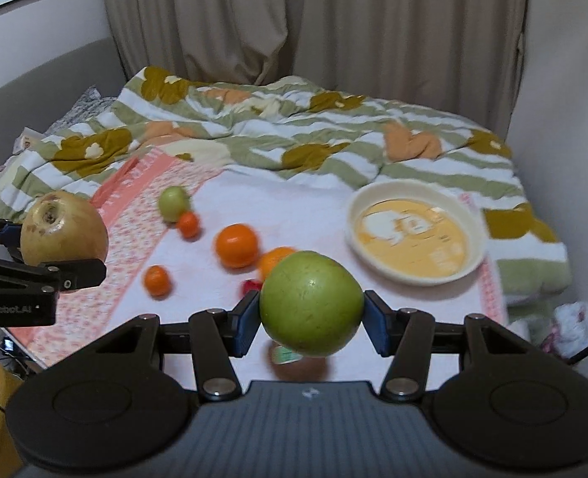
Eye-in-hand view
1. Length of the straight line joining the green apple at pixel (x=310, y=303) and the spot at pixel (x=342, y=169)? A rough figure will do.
A straight line from the green apple at pixel (x=310, y=303) to the spot at pixel (x=342, y=169) would be 71 cm long.
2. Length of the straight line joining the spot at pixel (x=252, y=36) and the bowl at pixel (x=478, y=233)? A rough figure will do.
A straight line from the spot at pixel (x=252, y=36) to the bowl at pixel (x=478, y=233) would be 131 cm long.
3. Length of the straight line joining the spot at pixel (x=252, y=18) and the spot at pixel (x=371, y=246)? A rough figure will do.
A straight line from the spot at pixel (x=252, y=18) to the spot at pixel (x=371, y=246) would be 127 cm long.
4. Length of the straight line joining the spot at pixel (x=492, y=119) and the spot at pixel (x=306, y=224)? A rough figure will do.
A straight line from the spot at pixel (x=492, y=119) to the spot at pixel (x=306, y=224) would be 135 cm long.
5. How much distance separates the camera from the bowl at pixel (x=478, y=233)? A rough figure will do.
The bowl at pixel (x=478, y=233) lies at roughly 38 cm from the camera.
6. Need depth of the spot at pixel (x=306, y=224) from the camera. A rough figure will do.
The spot at pixel (x=306, y=224) appears at a camera distance of 44 cm.
